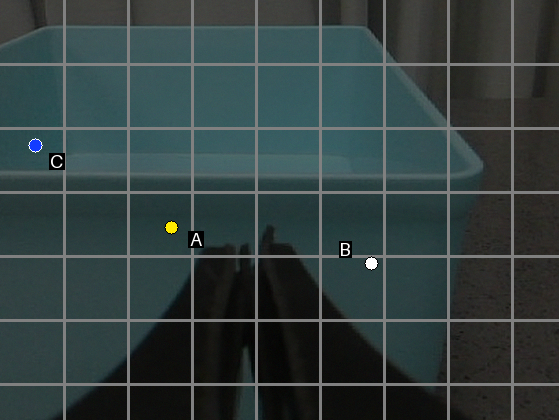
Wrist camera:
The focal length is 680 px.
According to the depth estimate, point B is 0.21 m from the camera.
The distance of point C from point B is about 0.31 m.
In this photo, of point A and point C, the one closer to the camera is point A.
